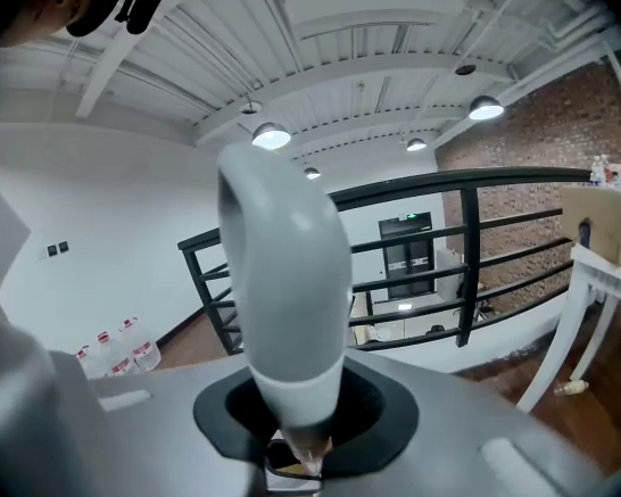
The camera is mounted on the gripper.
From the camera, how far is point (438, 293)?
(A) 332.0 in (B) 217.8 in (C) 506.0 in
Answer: B
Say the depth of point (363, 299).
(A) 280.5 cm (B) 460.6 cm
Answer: B
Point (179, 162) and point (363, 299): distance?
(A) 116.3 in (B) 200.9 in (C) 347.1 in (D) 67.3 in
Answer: B
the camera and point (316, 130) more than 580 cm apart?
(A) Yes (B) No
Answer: B
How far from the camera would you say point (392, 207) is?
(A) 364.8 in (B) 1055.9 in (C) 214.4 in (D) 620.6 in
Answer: C
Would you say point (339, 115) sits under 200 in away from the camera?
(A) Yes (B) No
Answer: A
